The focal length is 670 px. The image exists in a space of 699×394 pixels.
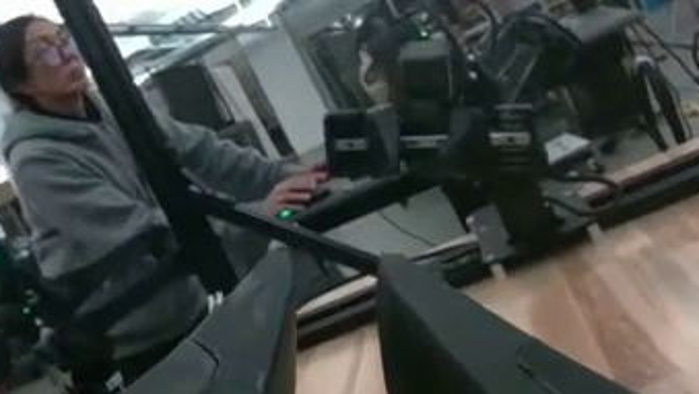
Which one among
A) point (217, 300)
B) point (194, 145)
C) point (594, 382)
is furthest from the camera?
point (194, 145)

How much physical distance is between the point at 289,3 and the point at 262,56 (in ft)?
1.29

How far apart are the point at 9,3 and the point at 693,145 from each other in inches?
160.45

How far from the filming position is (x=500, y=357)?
7.3 centimetres

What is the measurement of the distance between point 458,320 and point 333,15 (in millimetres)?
4462

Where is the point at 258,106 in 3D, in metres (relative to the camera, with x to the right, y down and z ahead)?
(-0.604, -0.598, 4.349)

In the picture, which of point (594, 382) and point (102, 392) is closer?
point (594, 382)

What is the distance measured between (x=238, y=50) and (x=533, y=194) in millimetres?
3771

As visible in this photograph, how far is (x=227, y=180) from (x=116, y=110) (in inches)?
35.40

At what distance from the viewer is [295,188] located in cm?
139.7

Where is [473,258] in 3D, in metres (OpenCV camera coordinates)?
(0.138, 0.069, 0.791)

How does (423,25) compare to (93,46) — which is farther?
(93,46)

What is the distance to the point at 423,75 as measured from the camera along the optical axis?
608 mm

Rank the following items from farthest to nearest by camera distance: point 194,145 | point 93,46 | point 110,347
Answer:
1. point 194,145
2. point 110,347
3. point 93,46

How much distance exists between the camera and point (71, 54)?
1421 mm

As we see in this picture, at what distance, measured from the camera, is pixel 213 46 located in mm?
4254

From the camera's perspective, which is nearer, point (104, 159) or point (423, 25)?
point (423, 25)

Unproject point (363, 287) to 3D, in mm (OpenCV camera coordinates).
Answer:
(16, 116, 886)

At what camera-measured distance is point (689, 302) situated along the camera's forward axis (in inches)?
21.61

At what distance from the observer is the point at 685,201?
730 mm

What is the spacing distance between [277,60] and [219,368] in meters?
4.40

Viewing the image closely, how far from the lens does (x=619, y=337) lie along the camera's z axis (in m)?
0.55

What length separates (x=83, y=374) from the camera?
88.3 centimetres
